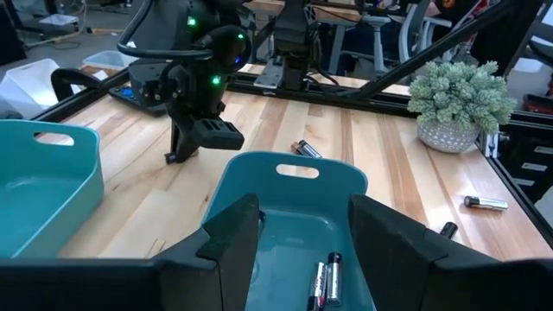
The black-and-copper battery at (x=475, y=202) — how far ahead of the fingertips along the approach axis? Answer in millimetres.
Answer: roughly 234 mm
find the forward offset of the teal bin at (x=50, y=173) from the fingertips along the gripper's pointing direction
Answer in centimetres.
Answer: roughly 22.2 cm
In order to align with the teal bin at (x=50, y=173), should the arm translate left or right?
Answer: left
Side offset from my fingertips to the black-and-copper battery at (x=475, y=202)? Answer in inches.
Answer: 10.0 in to the right
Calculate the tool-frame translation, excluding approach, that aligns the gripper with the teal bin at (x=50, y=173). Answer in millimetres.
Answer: 297 mm to the left and 81 mm down
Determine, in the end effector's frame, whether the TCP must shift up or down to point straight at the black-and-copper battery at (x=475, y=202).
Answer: down
